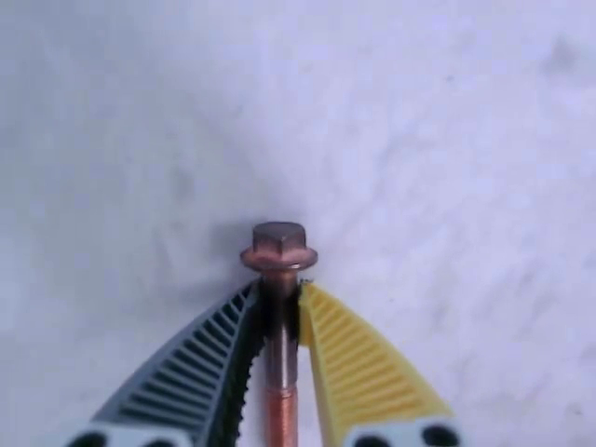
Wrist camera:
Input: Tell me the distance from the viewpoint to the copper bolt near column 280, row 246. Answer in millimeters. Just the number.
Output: 110
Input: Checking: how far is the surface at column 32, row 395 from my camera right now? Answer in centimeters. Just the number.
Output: 11.8
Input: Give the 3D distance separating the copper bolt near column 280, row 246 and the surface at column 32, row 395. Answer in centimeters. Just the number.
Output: 8.3
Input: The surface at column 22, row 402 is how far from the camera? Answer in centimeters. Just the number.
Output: 11.8
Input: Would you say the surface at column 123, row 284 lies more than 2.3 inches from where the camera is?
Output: yep
